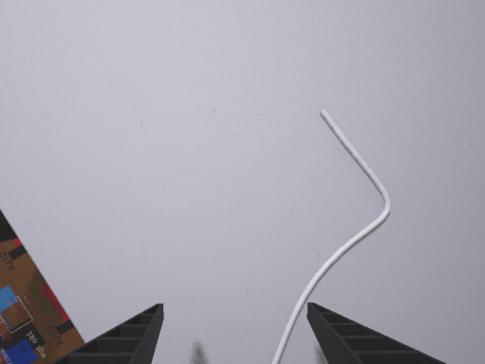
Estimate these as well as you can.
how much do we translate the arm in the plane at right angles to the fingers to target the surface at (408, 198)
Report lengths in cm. right 14.1, up 5.4
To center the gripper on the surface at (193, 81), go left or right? left
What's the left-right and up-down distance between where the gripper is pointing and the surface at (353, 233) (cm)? right 9.6, up 2.7
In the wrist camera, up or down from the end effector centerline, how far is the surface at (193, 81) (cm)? up 14.3
